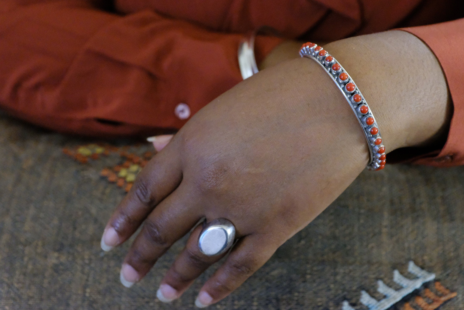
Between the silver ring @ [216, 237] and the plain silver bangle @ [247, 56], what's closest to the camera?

Closer: the silver ring

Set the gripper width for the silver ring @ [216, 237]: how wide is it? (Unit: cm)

I'd estimate 1.8 centimetres.

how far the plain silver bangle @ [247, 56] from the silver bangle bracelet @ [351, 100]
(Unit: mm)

roughly 95 millimetres

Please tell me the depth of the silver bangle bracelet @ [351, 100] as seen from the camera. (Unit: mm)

It's about 209 millimetres away.

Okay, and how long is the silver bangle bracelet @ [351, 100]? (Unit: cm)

That's around 6.4 centimetres.

